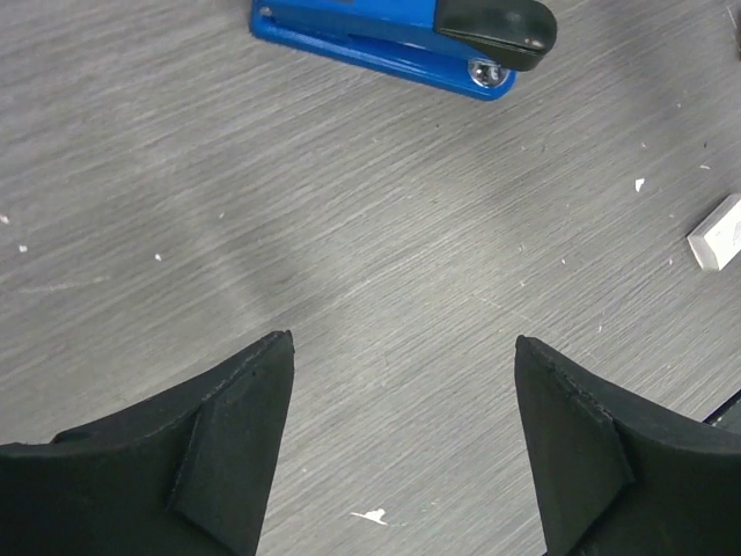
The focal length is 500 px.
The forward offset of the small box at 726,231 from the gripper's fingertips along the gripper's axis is 0.175 m.
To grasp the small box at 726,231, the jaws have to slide right.
